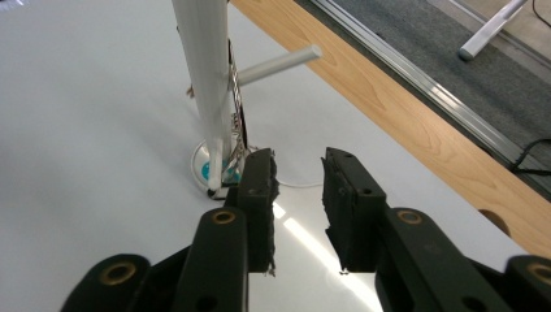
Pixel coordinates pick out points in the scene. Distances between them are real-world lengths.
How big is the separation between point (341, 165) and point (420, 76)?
1.280 m

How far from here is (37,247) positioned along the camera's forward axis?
23.3 cm

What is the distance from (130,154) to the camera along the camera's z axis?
0.270 metres

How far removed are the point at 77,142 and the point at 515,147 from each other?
141.5cm

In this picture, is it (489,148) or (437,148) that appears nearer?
(437,148)

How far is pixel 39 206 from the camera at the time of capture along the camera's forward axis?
0.803ft

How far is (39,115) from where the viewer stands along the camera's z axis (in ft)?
0.899

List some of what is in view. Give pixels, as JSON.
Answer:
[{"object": "thin chain", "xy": [237, 128]}]

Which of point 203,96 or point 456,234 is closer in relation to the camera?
point 203,96

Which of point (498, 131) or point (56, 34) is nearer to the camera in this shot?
point (56, 34)

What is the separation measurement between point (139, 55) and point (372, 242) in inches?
12.72

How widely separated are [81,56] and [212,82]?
0.254m

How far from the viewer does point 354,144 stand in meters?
0.300

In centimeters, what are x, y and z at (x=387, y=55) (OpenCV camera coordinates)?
(48.6, -43.4, 120.0)

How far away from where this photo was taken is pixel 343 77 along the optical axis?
14.09 inches

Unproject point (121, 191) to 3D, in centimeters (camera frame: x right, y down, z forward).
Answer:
(-14.0, 3.2, 25.7)

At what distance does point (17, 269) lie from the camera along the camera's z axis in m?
0.226

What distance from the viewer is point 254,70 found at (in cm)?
14.3
